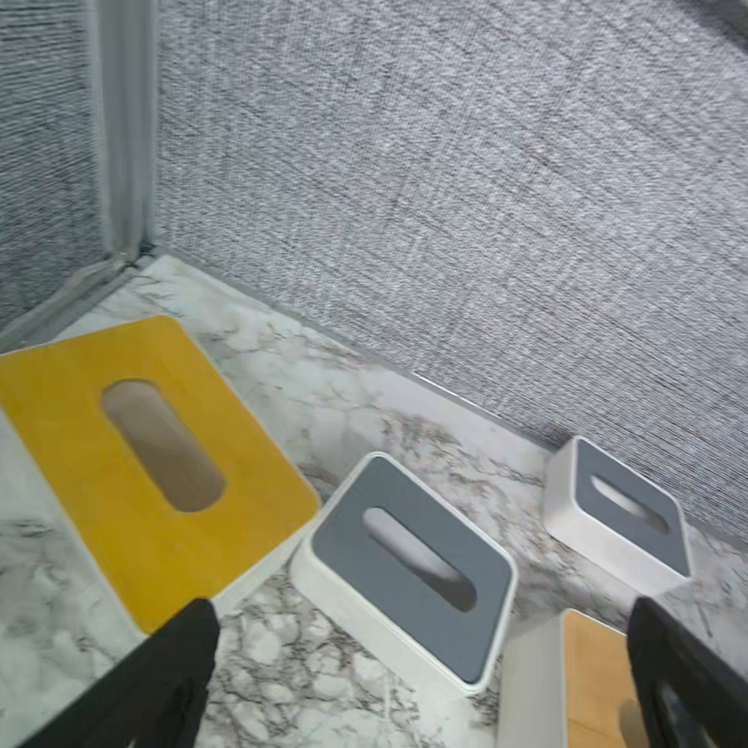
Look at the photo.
1. Along the approach direction, how far must the gripper still advance to reach the yellow-lidded tissue box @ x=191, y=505? Round it. Reply in plain English.
About 6in, forward only.
2. In order to align with the yellow-lidded tissue box, should the arm translate left or right? Reply in plain English.
Going by the photo, left.
